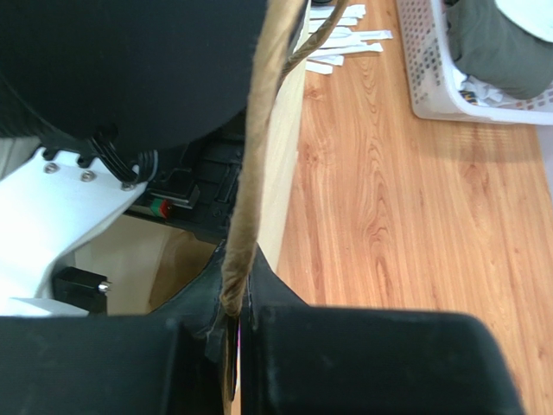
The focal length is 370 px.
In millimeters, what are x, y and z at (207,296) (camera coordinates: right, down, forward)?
(-17, 21, 88)

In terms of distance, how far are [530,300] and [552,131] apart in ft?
0.905

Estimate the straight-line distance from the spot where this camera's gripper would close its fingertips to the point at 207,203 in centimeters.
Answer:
2.2

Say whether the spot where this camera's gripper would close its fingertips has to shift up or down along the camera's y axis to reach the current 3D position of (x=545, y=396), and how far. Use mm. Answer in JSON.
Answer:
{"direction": "down", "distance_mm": 253}

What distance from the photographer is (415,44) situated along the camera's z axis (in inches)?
21.58

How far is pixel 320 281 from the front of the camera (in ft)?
1.550

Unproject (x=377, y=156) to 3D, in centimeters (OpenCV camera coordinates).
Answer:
(13.9, -7.2, 53.8)

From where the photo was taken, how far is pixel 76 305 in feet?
0.421

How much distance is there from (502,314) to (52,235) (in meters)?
0.621

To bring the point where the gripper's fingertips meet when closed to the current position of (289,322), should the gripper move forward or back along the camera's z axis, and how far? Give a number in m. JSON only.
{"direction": "back", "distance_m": 0.115}

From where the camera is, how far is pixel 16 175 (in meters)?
0.140

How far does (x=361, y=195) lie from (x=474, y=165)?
215 millimetres

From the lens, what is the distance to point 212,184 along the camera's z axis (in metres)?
0.157

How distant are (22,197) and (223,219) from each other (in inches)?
3.06

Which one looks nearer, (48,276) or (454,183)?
(48,276)

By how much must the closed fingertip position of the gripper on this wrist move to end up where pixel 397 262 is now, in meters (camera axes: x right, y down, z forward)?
(0.178, 0.057, 0.372)

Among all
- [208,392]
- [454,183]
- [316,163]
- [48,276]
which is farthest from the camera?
[454,183]

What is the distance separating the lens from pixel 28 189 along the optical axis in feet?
0.443

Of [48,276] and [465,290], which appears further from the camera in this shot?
[465,290]

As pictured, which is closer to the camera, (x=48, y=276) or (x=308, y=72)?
(x=48, y=276)

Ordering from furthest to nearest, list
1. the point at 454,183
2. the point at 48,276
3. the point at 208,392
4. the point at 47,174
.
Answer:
1. the point at 454,183
2. the point at 47,174
3. the point at 48,276
4. the point at 208,392

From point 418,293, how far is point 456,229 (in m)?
0.118

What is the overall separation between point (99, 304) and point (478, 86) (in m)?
0.580

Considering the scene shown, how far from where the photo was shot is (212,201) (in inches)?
6.06

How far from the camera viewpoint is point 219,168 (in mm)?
160

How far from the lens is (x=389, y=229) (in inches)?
20.65

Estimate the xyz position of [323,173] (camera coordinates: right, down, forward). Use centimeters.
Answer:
(6.0, -4.5, 50.1)
